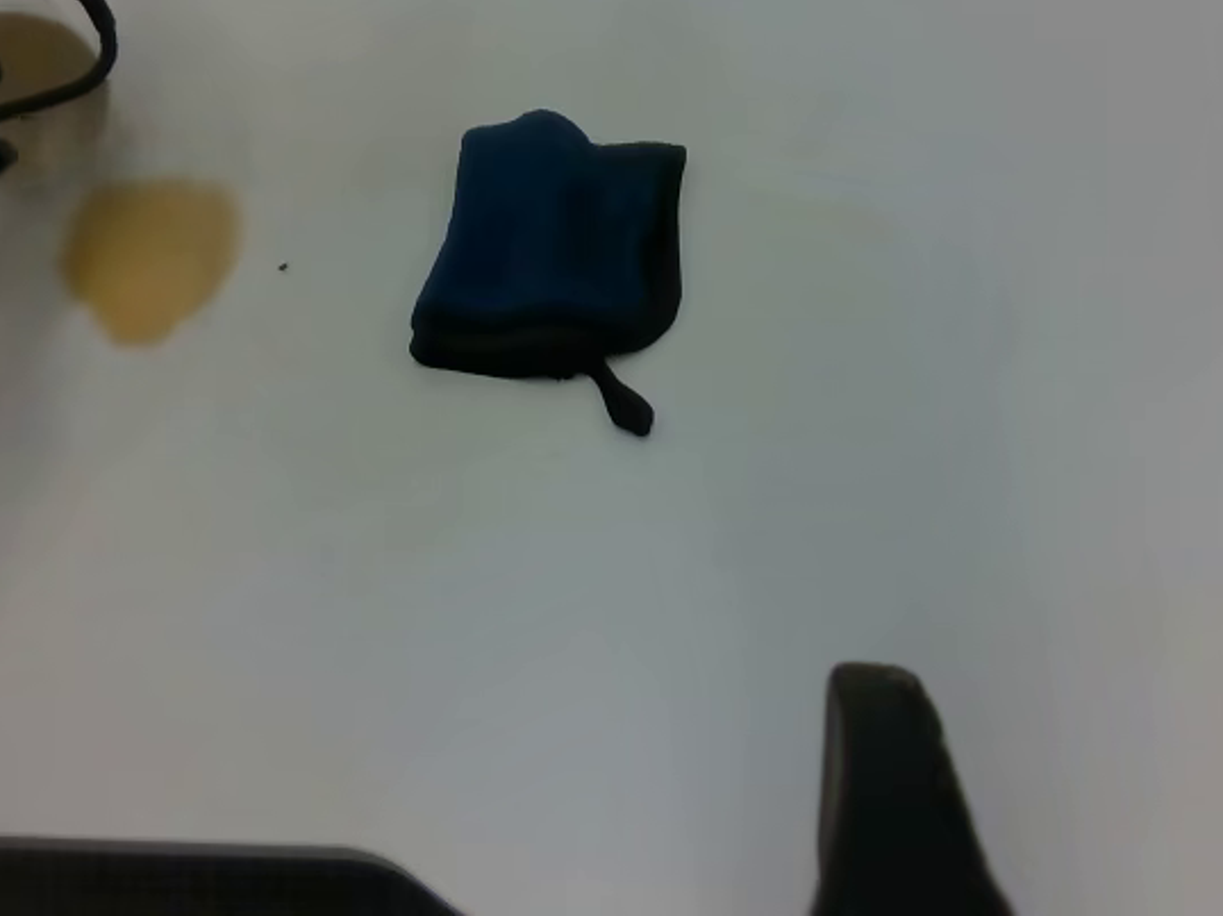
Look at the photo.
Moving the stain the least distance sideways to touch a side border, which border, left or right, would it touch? left
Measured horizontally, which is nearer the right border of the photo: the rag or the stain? the rag
